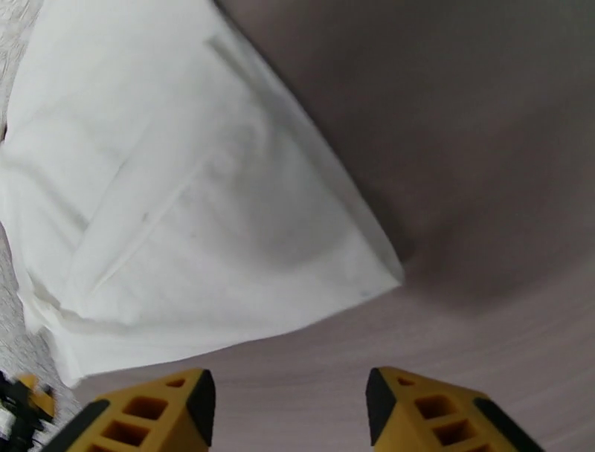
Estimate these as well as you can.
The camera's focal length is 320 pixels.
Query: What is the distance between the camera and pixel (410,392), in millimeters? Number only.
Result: 70
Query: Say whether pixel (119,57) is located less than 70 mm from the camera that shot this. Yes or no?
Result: no
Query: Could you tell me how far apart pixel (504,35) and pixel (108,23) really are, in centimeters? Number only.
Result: 23.0
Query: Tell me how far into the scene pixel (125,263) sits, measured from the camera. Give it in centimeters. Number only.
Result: 19.2
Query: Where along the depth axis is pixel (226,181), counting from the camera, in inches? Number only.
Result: 5.3
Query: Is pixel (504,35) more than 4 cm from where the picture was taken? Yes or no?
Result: yes
